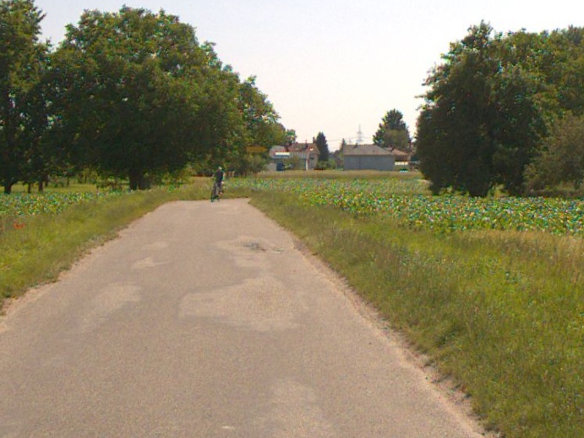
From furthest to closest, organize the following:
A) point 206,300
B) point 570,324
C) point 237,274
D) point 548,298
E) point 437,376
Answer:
point 237,274
point 206,300
point 548,298
point 570,324
point 437,376

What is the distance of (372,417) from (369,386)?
1.07 m

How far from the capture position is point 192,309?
1378 centimetres

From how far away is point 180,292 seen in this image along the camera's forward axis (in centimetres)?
1573

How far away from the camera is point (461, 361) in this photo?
972 cm

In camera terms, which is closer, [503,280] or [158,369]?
[158,369]

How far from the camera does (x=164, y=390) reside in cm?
908

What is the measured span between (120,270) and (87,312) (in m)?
5.51

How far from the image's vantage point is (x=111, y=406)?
867 cm

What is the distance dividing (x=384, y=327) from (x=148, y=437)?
5.02 m

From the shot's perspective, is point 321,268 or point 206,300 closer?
point 206,300

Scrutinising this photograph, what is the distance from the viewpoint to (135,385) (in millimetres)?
9326

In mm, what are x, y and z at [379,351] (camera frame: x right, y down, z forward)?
(706, 1012, 11063)

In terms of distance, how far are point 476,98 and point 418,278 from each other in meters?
67.0

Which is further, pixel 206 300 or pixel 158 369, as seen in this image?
pixel 206 300

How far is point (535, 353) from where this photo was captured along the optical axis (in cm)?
893

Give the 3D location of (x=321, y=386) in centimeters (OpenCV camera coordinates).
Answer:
(20, 109, 936)

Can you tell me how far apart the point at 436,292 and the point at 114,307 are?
3.53 meters

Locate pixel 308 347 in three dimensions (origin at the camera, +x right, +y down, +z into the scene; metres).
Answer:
(0.13, 1.00, 11.21)

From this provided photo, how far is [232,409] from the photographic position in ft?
27.8

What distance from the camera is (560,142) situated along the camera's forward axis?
7348 centimetres

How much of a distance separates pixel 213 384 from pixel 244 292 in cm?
650

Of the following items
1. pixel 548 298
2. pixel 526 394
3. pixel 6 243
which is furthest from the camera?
pixel 6 243
